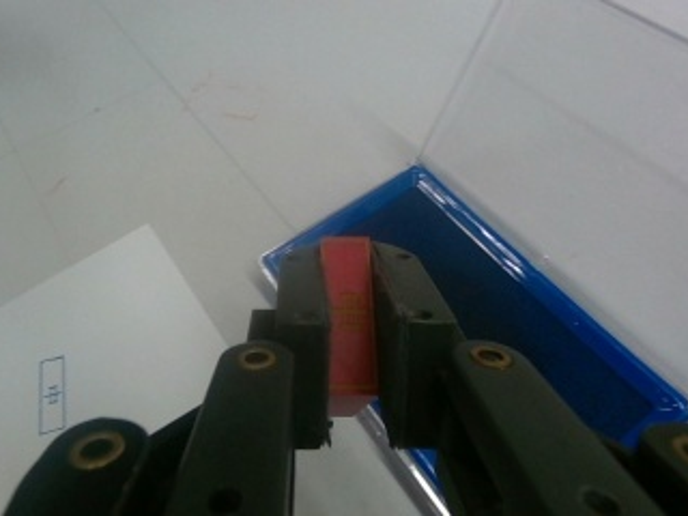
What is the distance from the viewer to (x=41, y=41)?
28.6 cm

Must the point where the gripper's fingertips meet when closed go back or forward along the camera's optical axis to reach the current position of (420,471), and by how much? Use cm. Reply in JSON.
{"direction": "forward", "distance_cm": 2.9}

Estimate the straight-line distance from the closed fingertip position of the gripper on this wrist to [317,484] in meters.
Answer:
0.086

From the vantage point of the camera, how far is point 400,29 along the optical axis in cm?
29.0

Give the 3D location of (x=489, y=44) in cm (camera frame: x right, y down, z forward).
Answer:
(8.5, -12.6, 28.2)

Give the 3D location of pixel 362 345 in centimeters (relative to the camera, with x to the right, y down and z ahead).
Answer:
(0.3, 1.7, 9.2)

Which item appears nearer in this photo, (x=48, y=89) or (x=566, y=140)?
(x=566, y=140)

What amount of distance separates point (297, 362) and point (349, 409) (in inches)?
1.01

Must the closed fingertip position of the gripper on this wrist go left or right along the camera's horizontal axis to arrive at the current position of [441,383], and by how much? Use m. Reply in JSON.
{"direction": "right", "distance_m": 0.017}

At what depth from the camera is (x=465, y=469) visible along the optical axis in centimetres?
6.8

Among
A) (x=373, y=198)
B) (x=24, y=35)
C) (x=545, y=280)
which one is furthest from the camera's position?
(x=24, y=35)

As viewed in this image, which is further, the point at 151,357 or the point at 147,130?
the point at 147,130

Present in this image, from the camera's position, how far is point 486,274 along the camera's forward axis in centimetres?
18.4

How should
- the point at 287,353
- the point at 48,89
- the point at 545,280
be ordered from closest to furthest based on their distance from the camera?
the point at 287,353 < the point at 545,280 < the point at 48,89

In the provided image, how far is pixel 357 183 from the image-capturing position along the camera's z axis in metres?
0.227

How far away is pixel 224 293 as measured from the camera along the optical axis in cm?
19.6

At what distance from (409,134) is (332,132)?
4.0 cm

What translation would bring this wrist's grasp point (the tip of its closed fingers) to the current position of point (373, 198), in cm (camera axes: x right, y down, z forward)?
(1.3, -3.2, 8.8)

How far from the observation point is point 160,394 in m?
0.175

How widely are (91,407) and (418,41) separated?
10.21 inches

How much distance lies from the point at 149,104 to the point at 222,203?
0.088 metres

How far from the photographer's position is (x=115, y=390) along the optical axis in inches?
6.90

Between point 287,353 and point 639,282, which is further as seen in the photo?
point 639,282

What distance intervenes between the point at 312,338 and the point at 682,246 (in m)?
0.200

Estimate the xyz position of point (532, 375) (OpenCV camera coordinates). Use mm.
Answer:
(27, 17, 69)

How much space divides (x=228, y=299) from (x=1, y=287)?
0.106m

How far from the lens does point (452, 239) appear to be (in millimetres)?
192
